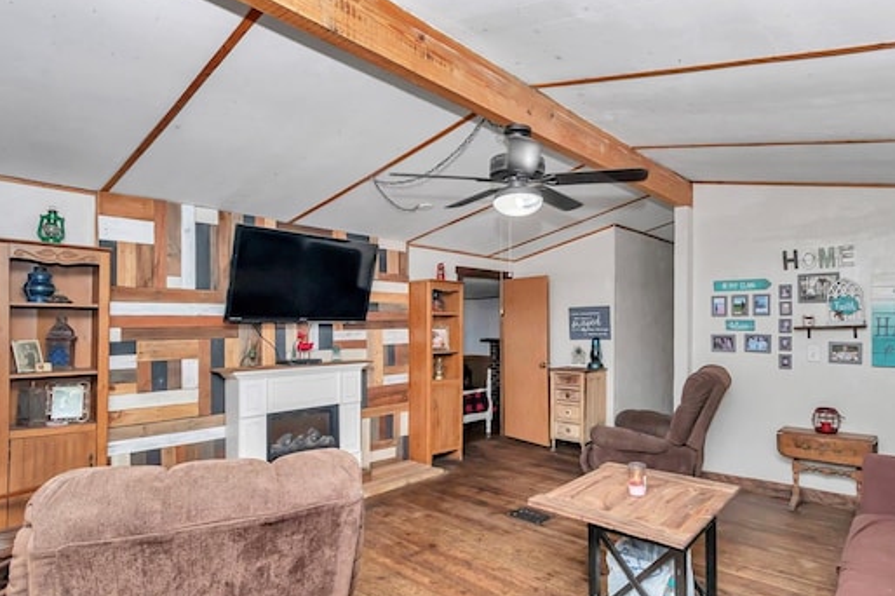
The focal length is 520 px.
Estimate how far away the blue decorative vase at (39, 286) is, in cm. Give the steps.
Endpoints: (39, 265), (39, 303)
Real size ≈ 21.8 cm
Size in pixels = 303 - 265 = 38 px
Depth = focal length * real size / size in pixels = 520 * 21.8 / 38 = 298.3 cm
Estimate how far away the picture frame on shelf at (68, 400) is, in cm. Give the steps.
Endpoints: (47, 404), (90, 404)
Real size ≈ 25.6 cm
Size in pixels = 90 - 47 = 43 px
Depth = focal length * real size / size in pixels = 520 * 25.6 / 43 = 309.6 cm
